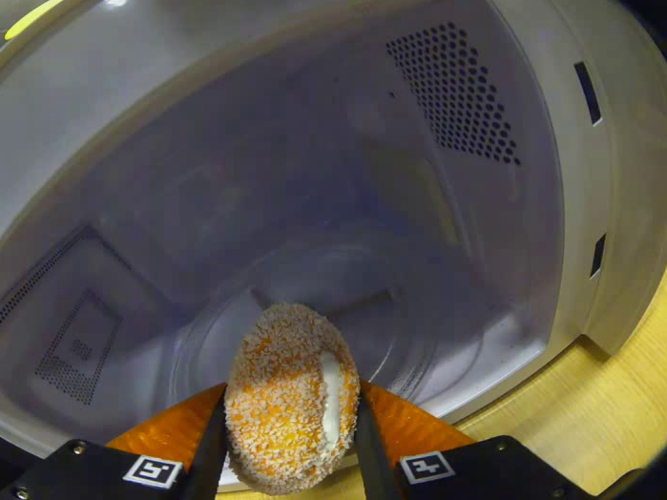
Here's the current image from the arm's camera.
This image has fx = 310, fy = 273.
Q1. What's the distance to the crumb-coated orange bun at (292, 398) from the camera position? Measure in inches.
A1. 4.1 inches

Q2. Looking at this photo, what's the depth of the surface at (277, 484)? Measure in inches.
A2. 3.4 inches

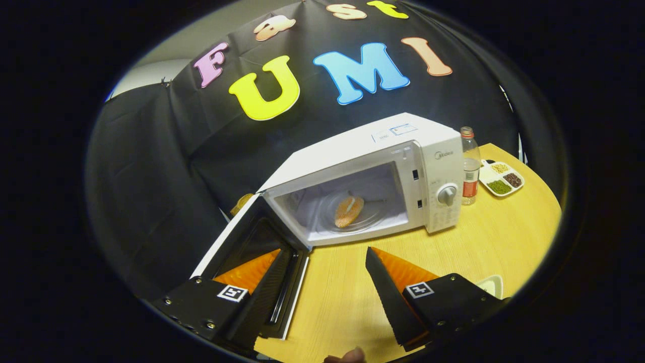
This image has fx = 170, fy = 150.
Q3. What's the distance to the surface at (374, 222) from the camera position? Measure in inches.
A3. 14.4 inches

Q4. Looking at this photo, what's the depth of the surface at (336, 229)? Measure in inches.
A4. 15.7 inches

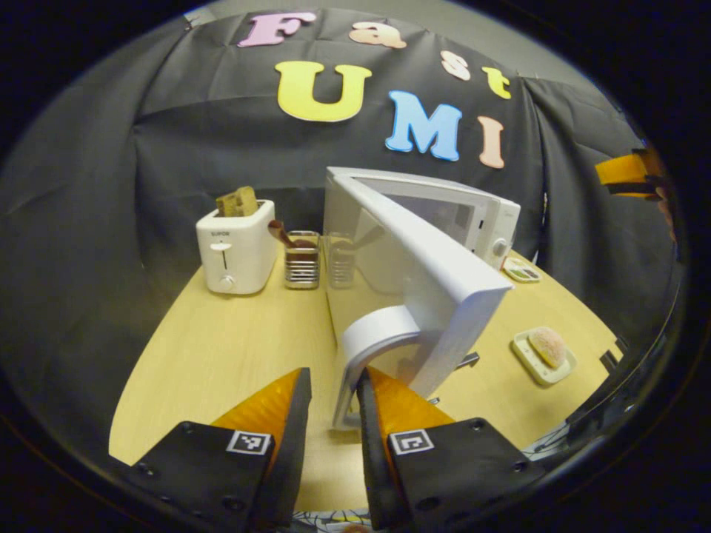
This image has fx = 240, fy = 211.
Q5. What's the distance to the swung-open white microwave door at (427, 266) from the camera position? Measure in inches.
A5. 4.5 inches

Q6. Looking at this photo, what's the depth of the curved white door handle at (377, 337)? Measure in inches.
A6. 4.6 inches

